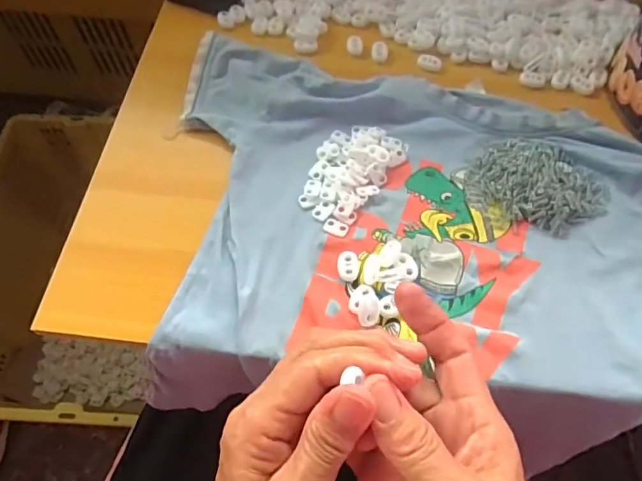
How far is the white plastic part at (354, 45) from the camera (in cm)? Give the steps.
Opposite edges: (354, 35), (354, 56)
Actual span ≈ 2.0 cm
Span in pixels = 56 - 35 = 21 px
Focal length ≈ 490 px
Distance from the camera = focal length · actual span / span in pixels = 490 · 2.0 / 21 = 46.7 cm
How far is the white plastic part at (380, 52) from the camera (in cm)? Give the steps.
Opposite edges: (379, 41), (379, 62)
Actual span ≈ 2.1 cm
Span in pixels = 62 - 41 = 21 px
Distance from the camera = focal length · actual span / span in pixels = 490 · 2.1 / 21 = 49.0 cm
